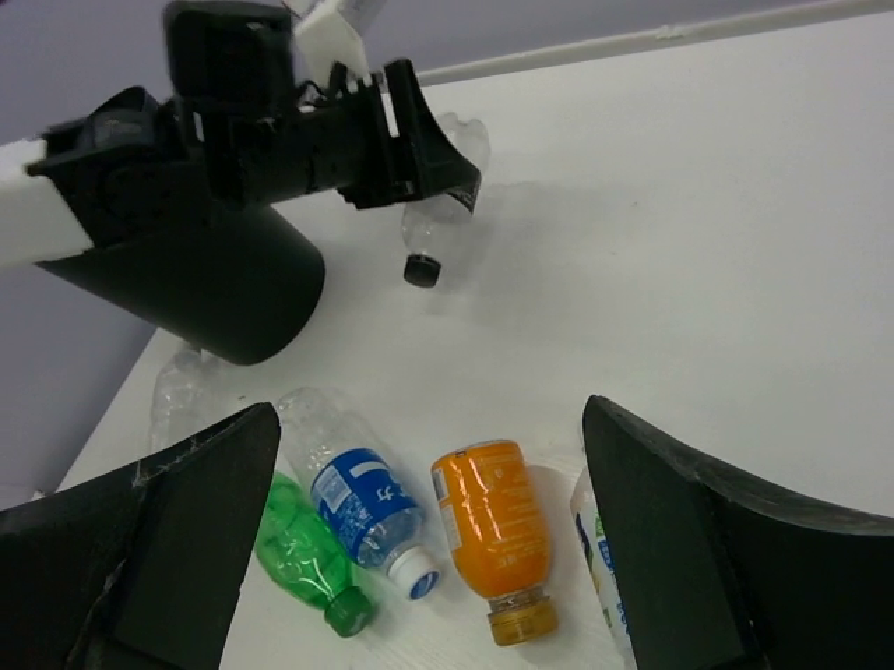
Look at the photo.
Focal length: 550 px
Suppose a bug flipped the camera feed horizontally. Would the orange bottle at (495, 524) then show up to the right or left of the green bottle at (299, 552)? left
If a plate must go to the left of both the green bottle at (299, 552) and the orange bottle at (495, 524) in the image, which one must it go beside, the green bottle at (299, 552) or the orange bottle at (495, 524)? the green bottle
